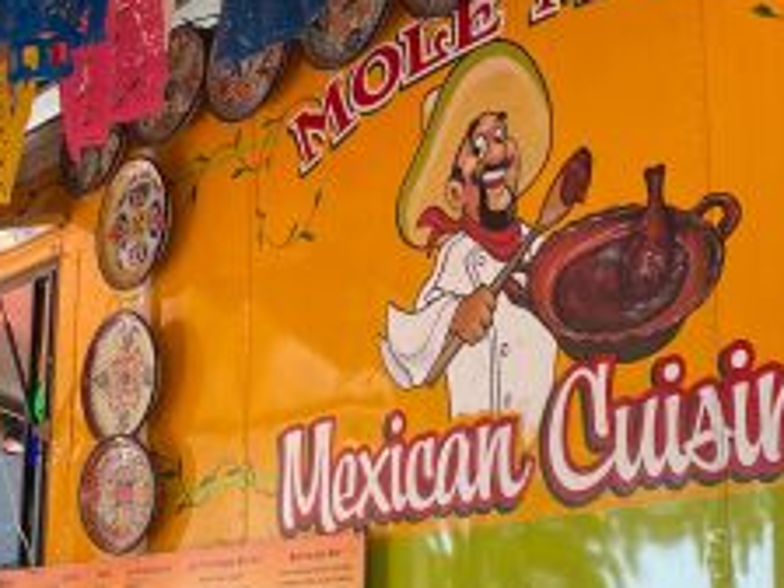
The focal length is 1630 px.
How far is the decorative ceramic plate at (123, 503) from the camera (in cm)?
418.4
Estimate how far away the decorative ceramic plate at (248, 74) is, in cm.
398.2
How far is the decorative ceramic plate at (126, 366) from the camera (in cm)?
427.3
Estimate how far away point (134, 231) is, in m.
4.34
